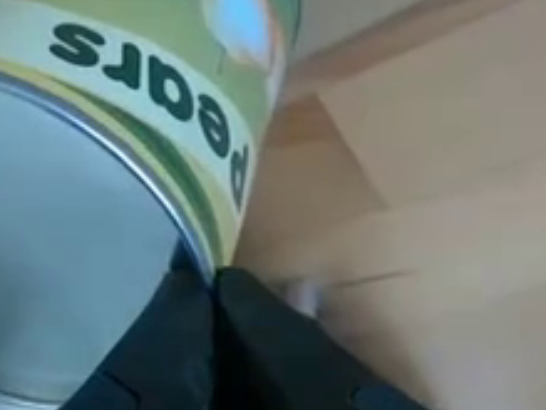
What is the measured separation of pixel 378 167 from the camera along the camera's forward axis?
263 mm

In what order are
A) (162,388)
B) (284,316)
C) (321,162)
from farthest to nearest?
(321,162) → (284,316) → (162,388)

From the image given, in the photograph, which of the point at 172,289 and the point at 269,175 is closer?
the point at 172,289

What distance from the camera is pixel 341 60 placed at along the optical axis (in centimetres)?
24.1

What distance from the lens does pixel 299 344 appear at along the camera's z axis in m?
0.083

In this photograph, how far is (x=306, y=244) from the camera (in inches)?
11.26

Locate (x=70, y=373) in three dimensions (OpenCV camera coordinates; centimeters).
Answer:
(-3.5, 2.9, 13.4)

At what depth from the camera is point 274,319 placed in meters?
0.089

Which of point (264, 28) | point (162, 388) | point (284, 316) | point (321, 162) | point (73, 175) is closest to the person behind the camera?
point (162, 388)

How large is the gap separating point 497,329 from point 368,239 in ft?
0.189

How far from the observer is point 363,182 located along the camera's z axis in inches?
10.52

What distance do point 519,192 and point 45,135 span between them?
184 millimetres

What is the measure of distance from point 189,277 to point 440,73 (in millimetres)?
157

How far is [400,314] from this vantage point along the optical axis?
300mm

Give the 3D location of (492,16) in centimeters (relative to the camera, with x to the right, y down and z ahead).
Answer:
(5.8, -5.1, 22.8)

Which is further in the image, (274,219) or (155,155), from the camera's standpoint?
(274,219)

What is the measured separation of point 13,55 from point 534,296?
227 millimetres

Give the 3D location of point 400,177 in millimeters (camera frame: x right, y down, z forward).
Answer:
(39, -9, 264)

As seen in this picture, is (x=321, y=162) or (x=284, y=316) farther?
(x=321, y=162)

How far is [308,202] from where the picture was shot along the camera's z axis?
10.80 inches

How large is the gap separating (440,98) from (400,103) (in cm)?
1.1

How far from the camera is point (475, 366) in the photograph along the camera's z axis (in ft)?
1.019
